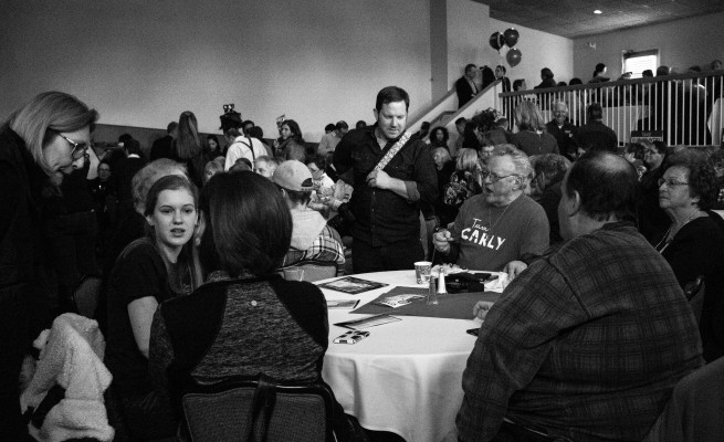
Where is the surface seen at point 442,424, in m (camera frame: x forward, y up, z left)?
(2.03, -0.62, -0.24)

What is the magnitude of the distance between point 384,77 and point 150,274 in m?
12.0

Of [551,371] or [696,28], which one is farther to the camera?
[696,28]

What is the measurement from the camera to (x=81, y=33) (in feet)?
31.0

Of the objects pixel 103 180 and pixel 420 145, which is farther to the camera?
pixel 103 180

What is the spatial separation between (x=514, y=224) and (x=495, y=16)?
551 inches

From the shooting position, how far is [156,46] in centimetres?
1030

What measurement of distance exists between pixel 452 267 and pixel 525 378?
1619mm

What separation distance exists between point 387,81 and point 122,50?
5.66 meters

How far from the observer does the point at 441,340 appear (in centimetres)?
212

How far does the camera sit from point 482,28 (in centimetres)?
1500

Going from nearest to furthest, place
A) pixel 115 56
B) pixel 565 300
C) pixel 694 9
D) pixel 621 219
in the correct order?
1. pixel 565 300
2. pixel 621 219
3. pixel 115 56
4. pixel 694 9

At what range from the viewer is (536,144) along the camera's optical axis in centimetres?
642

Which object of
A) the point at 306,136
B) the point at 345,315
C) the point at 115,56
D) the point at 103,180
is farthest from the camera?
the point at 306,136

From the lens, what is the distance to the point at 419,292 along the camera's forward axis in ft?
9.23

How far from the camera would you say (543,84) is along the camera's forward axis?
1201 cm

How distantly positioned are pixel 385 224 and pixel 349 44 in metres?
10.0

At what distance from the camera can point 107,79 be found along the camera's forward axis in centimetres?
977

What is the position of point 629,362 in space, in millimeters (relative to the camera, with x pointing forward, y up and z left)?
(1595, -338, -637)

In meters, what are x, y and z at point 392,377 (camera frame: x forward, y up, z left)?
(2.01, -0.47, -0.09)

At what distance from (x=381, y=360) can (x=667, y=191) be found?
1.89 meters

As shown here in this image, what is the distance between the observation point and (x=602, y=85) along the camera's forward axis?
10773 mm

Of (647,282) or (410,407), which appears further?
(410,407)
